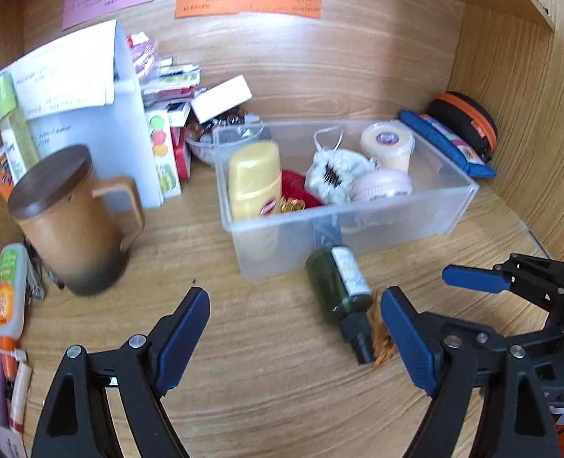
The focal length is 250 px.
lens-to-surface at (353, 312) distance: 6.4 in
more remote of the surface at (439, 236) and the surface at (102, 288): The surface at (439, 236)
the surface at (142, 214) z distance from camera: 7.4 in
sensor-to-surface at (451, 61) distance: 13.6 in
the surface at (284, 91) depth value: 13.7 in
